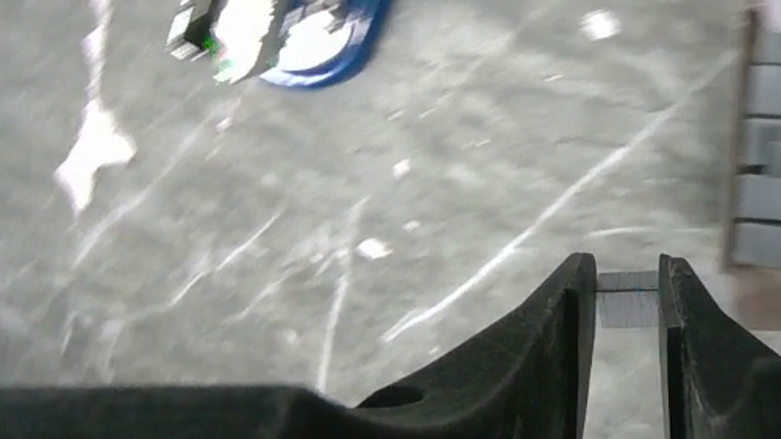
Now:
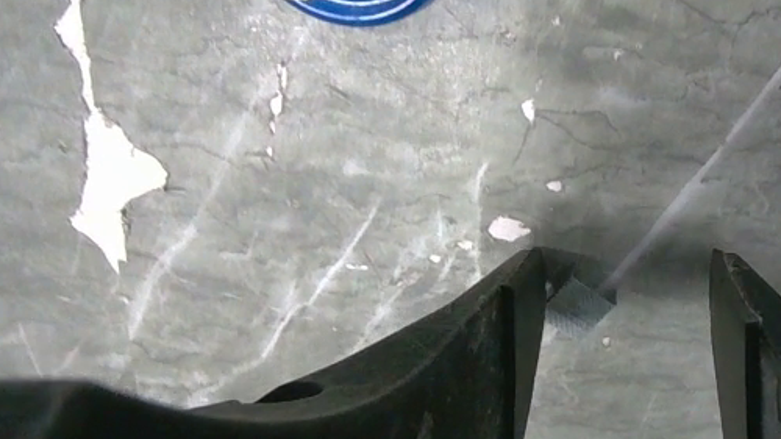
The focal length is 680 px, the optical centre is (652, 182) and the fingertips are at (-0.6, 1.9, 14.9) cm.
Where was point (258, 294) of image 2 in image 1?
[180, 254]
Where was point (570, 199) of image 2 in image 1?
[422, 237]
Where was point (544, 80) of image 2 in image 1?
[414, 150]
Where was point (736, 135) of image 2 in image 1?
[546, 219]
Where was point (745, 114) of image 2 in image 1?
[553, 206]
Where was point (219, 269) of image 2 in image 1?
[156, 229]
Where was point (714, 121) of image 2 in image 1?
[531, 205]
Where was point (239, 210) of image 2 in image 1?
[181, 189]
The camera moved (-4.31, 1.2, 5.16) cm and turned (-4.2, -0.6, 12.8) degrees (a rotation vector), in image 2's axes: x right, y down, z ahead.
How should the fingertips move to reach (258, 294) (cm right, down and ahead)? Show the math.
In image 1: (180, 254)
Lens distortion: too large to triangulate
Estimated depth ≈ 15.5 cm
Right of the camera = (x − centre x) × depth / focal length = (258 − 652) × 15.5 / 680 = -9.0 cm
Down from the camera = (y − centre y) × depth / focal length = (294 − 182) × 15.5 / 680 = 2.6 cm
Offset = (right, down, depth) − fingertips = (-9.0, 2.6, 15.5) − (-0.6, 1.9, 14.9) = (-8.4, 0.7, 0.6) cm
Between the fingers? no
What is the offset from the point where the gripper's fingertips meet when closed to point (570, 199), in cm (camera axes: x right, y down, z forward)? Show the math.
In image 1: (422, 237)
Lens distortion: small
Corrected for the turn = (422, 237) rotated by (4.2, 0.6, -12.8) degrees = (443, 236)
Disparity in x = 443 − 570 = -127 px
Pixels from centre = 443 − 652 = -209 px
Depth = (focal length × move right − pixels from centre × move ahead) / disparity = (680 × (-4.31) − (-209) × 5.16) / (-127) = (-2930.8 − (-1078.44)) / (-127) = -1852.36 / (-127) = 14.6 cm
Right of the camera = (x − centre x) × depth / focal length = (570 − 652) × 14.6 / 680 = -1.8 cm
Down from the camera = (y − centre y) × depth / focal length = (199 − 182) × 14.6 / 680 = 0.4 cm
Offset = (right, down, depth) − fingertips = (-1.8, 0.4, 14.6) − (-0.6, 1.9, 14.9) = (-1.2, -1.5, -0.3) cm
Between the fingers? maybe
